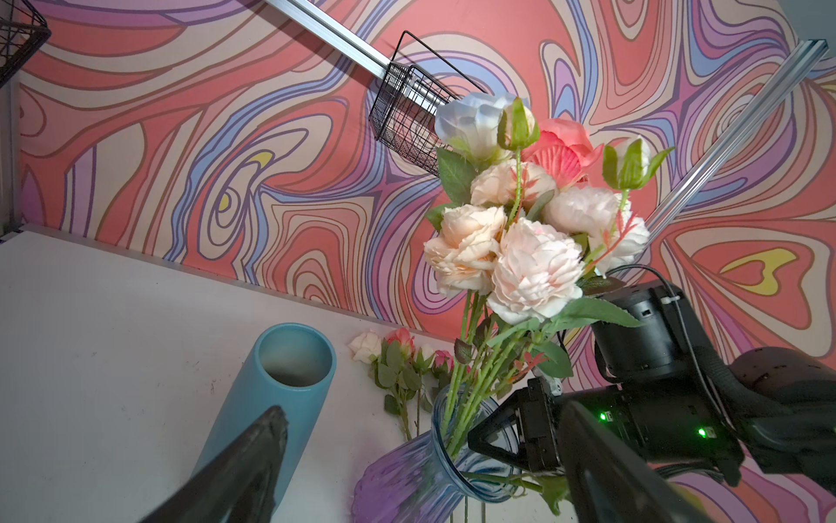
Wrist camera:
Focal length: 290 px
> Is the measured width of the white flower at (538, 271) above 10 cm? Write 1 for yes and 0 for no.
0
> Does moving the vase at (413, 485) to where the white flower at (538, 271) is mean moving it farther from the camera or closer to the camera?
closer
> To reach the white flower at (538, 271) in this image, which way should the vase at (413, 485) go vertically?
up
